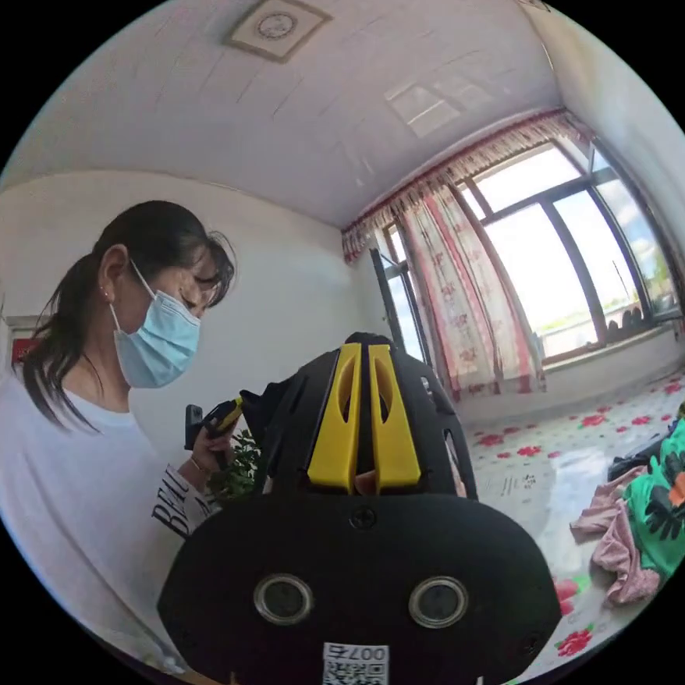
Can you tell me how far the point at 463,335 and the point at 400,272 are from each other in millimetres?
1045

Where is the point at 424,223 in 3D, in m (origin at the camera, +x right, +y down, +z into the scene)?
(0.840, -1.246, 1.992)

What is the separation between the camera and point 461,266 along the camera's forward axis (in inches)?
69.46

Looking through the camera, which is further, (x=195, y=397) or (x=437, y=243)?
(x=437, y=243)

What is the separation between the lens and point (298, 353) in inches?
72.54

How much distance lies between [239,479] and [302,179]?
8.520ft

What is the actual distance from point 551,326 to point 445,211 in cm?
146.7

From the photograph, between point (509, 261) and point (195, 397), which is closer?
point (195, 397)

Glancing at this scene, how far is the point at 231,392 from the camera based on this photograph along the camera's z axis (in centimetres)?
140.7

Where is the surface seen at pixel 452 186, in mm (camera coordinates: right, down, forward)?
(1111, -1620, 1752)

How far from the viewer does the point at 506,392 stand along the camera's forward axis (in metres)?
1.485

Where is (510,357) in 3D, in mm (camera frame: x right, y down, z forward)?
(1380, 118, 1473)

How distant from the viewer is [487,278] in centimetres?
160.8

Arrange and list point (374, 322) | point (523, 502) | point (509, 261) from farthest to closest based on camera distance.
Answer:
point (374, 322) → point (509, 261) → point (523, 502)

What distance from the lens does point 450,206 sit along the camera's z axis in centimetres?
179.0

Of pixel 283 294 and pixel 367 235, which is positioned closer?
pixel 283 294

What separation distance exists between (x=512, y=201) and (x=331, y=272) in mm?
2110

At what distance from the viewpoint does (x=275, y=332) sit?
1763mm

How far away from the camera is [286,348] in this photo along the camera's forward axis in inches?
70.46

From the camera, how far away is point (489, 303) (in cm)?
160.1

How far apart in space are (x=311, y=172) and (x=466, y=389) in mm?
2608

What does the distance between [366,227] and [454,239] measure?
1.114m

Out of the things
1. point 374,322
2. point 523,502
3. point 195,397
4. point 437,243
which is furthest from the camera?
point 374,322
